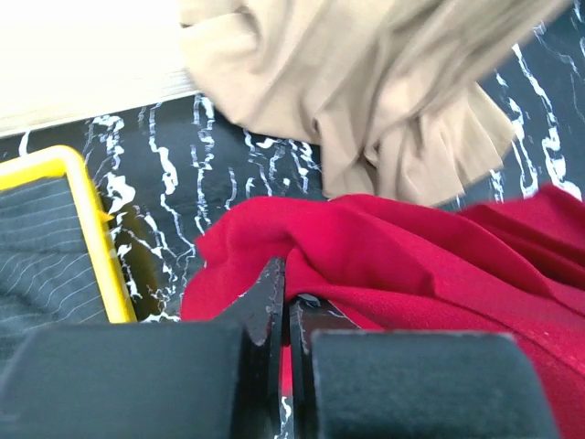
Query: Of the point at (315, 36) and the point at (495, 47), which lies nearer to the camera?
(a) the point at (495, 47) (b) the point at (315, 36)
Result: (a)
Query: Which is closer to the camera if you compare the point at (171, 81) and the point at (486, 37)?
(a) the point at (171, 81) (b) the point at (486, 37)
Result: (b)
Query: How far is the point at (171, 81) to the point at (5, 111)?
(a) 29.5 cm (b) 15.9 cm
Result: (b)
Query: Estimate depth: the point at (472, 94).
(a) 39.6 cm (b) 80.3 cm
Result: (a)
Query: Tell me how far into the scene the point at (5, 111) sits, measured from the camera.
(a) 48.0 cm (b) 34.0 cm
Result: (b)
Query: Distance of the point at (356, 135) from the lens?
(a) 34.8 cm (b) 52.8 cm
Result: (a)
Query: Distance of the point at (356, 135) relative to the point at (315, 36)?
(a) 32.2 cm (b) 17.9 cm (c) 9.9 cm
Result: (c)
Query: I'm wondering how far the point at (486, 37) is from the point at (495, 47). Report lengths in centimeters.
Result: 1.1 cm
